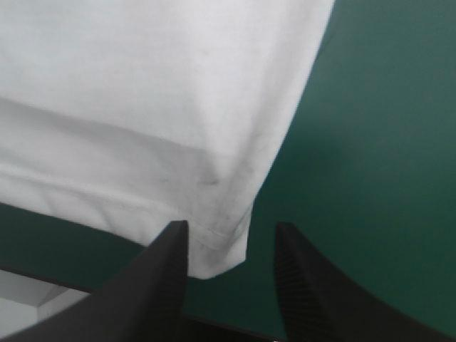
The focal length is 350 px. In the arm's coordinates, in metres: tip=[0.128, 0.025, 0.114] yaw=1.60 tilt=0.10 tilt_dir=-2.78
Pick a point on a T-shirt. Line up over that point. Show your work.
T-shirt: at (157, 107)
Spot straight below the gripper: (233, 205)
Offset right in the picture ≈ -0.033 m
Offset up in the picture ≈ 0.043 m
Picture right, in the arm's axes = (cos(yaw), sin(yaw)) = (cos(1.60), sin(1.60)) = (-0.029, 1.000)
Picture up, in the arm's axes = (-sin(yaw), cos(yaw)) = (-1.000, -0.029)
Move = offset right * picture right + offset up * picture up = -0.033 * (-0.029, 1.000) + 0.043 * (-1.000, -0.029) = (-0.042, -0.034) m
New position = tip + move = (0.128, 0.025) + (-0.042, -0.034) = (0.086, -0.009) m
Distance to move = sqrt((-0.042)^2 + (-0.034)^2) = 0.054 m
Lined up already (within 0.02 m)? 0.054 >= 0.02, so no
